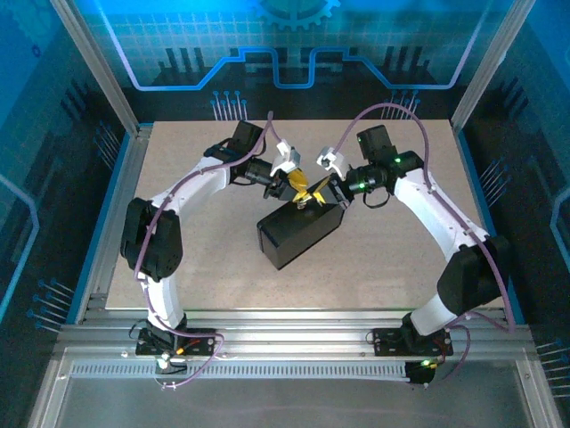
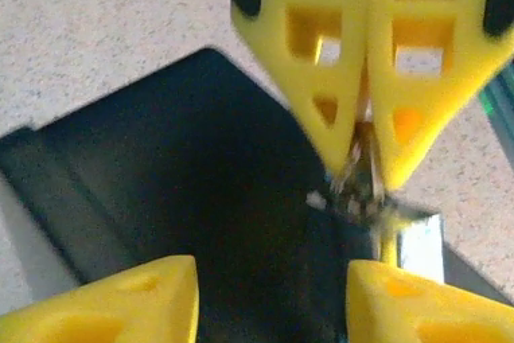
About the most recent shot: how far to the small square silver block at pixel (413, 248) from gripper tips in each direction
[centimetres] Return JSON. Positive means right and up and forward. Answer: {"right_cm": 2.7, "up_cm": 0.3, "forward_cm": 0.8}
